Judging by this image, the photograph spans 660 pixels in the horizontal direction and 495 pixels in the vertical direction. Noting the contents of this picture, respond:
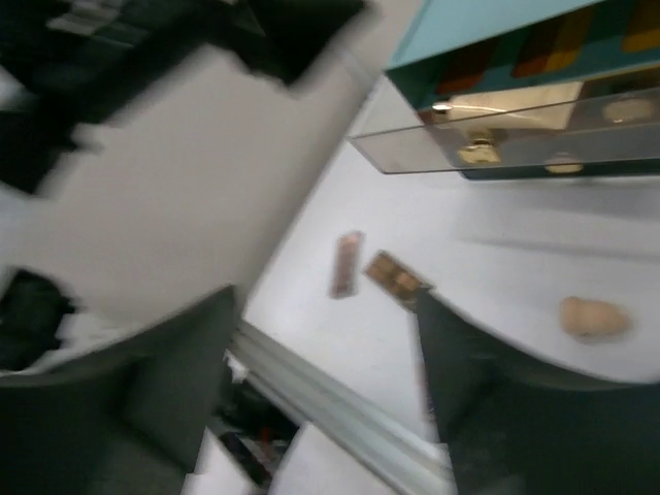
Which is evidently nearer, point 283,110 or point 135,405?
point 135,405

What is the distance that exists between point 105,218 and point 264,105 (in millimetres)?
413

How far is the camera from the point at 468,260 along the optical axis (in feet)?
1.84

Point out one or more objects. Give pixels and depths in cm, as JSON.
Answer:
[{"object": "palettes", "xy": [345, 263], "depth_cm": 72.6}]

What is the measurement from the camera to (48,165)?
0.28m

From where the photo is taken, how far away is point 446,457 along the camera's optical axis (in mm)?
97

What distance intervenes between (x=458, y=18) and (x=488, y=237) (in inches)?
10.94

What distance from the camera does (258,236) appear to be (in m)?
0.94

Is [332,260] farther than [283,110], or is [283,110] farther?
[283,110]

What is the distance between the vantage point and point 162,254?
81.4 centimetres

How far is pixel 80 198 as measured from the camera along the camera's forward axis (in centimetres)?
71.5

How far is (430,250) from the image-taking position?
2.024 ft

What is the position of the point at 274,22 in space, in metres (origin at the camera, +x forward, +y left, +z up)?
(0.246, 0.039, 0.136)

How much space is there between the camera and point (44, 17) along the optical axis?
0.768ft

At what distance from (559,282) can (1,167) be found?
526 mm

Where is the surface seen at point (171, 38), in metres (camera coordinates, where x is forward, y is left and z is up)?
(0.244, 0.102, 0.125)

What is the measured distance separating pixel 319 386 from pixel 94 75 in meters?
0.51

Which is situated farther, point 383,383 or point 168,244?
point 168,244
